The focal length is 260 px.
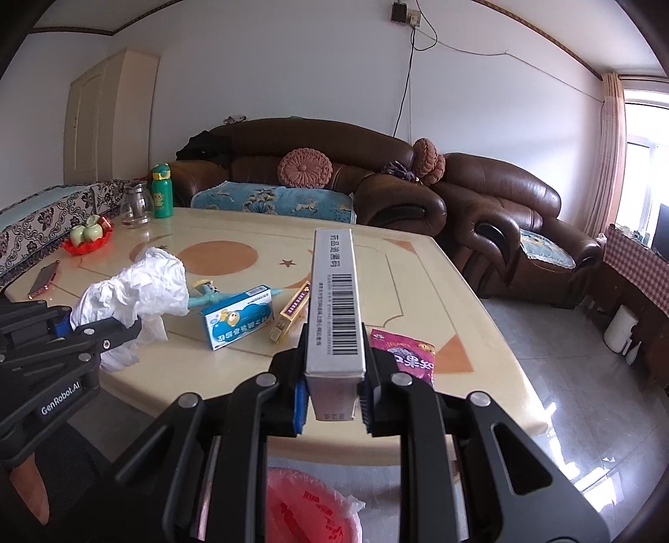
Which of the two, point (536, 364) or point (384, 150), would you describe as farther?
point (384, 150)

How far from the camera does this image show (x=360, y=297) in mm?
503

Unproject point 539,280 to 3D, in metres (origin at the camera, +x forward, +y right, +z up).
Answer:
(1.287, 1.331, -0.075)

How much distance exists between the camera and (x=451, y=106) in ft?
5.524

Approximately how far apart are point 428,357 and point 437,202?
1062mm

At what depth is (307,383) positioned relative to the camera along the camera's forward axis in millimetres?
80

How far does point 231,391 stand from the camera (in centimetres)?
27.2

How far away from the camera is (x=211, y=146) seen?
1.578m

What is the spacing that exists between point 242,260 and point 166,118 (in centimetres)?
249.5

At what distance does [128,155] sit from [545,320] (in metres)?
3.858

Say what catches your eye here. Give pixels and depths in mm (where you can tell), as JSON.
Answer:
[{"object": "red-lined bin", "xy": [310, 510]}, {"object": "yellow box", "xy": [293, 311], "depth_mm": 341}, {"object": "blue box", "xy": [238, 318], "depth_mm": 342}, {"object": "barcode", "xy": [335, 305], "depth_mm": 99}]

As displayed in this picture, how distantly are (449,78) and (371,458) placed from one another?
2.454 meters

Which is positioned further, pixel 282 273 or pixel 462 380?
pixel 282 273

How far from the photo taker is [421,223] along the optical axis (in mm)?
1268

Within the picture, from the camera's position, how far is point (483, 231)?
1.273 meters

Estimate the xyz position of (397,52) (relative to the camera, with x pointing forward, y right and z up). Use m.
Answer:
(1.525, 0.513, 1.803)

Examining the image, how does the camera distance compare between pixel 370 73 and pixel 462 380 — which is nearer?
pixel 462 380

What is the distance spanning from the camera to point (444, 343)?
0.398 metres
